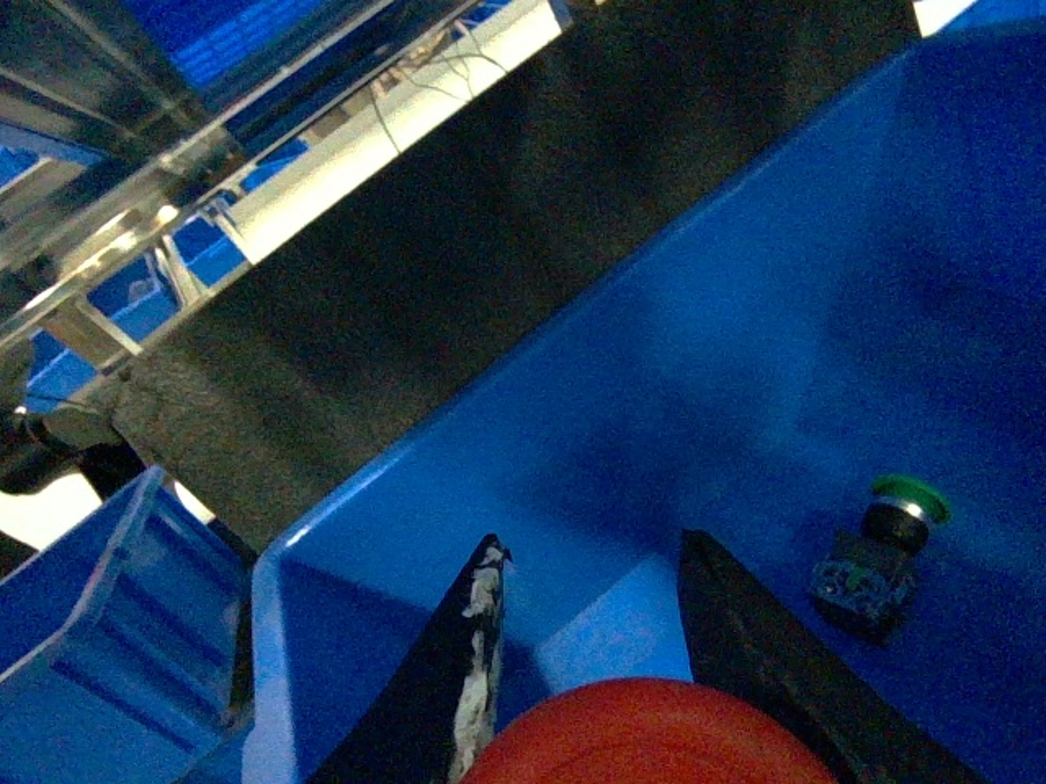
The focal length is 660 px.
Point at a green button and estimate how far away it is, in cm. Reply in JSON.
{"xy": [883, 547], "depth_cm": 31.0}
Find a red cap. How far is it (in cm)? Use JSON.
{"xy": [654, 740], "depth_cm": 6.3}
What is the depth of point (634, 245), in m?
0.367
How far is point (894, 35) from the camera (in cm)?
39.0
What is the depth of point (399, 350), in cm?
33.8
